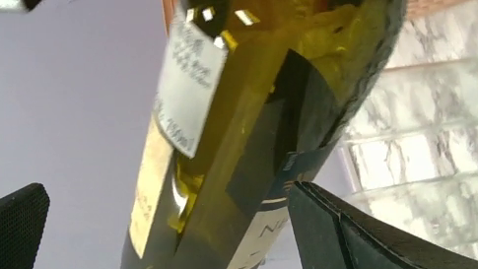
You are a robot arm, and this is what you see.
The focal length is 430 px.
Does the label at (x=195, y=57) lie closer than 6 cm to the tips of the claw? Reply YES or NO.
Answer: YES
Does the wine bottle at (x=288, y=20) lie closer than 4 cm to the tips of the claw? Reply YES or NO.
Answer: NO
